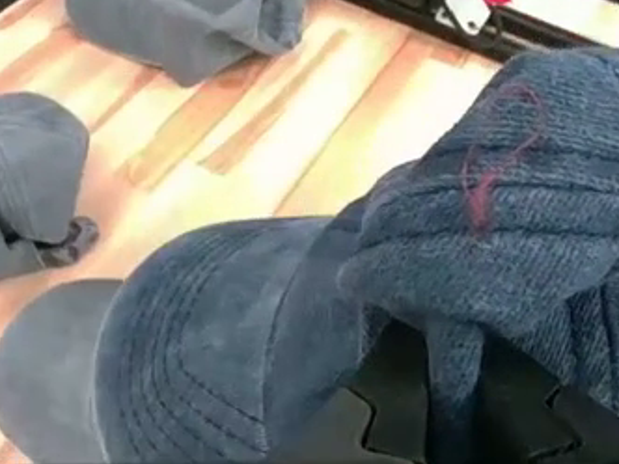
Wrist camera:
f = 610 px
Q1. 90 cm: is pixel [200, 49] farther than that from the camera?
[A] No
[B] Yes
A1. [A] No

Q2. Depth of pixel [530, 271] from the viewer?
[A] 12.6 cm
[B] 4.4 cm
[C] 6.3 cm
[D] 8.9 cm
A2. [D] 8.9 cm

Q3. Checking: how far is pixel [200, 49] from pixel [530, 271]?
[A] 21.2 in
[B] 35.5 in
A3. [A] 21.2 in

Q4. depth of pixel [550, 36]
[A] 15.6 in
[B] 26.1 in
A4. [B] 26.1 in

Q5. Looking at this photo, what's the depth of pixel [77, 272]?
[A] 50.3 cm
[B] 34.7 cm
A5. [A] 50.3 cm

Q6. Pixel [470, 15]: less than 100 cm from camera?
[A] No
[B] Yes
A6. [B] Yes

